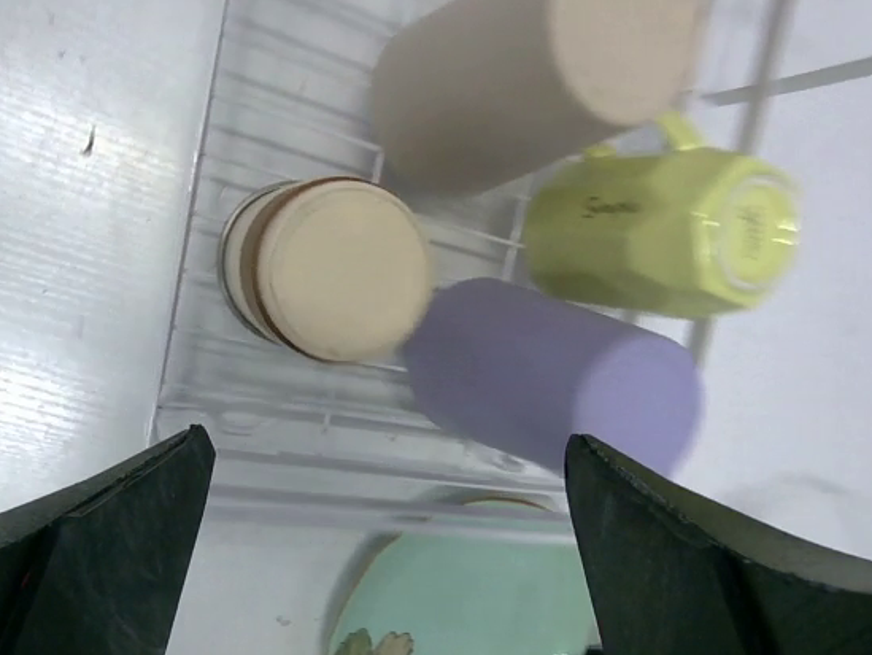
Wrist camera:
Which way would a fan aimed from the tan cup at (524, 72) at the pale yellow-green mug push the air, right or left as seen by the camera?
right
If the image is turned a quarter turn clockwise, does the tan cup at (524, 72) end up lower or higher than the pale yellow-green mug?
higher
